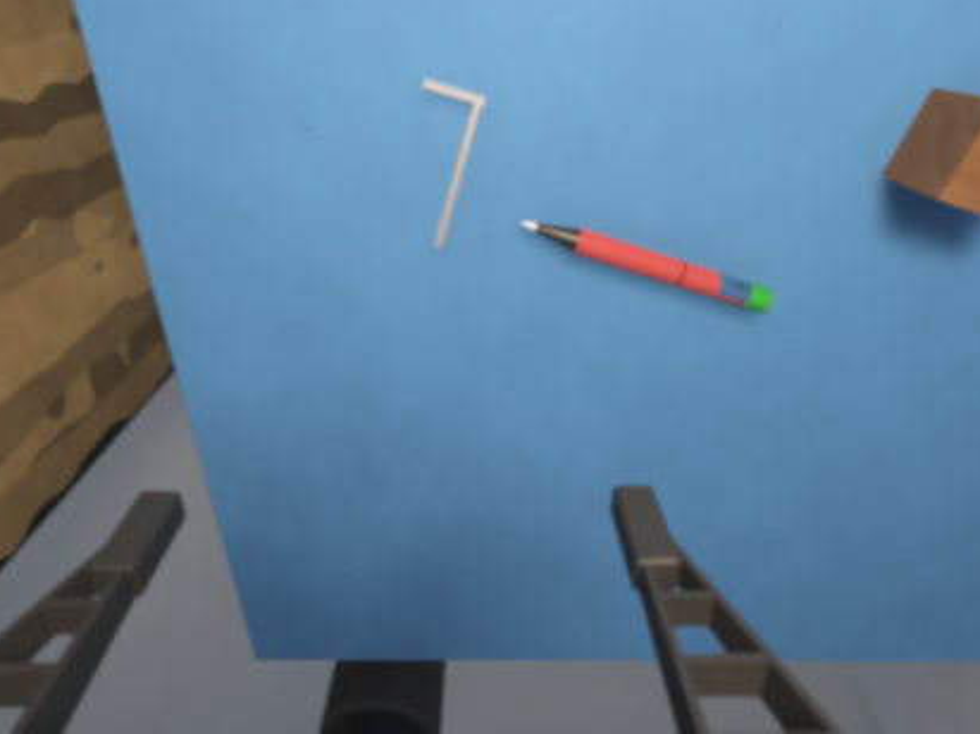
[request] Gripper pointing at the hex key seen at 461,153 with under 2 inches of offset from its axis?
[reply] yes
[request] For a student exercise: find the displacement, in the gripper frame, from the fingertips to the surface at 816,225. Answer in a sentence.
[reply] In the tool frame, the surface at 816,225 is offset from the fingertips by 7.2 inches right, 0.2 inches up and 7.1 inches forward.
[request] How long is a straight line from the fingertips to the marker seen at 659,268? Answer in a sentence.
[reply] The distance separating the marker seen at 659,268 from the fingertips is 7.9 inches.
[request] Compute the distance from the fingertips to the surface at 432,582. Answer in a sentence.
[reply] From the fingertips, the distance to the surface at 432,582 comes to 12.1 inches.
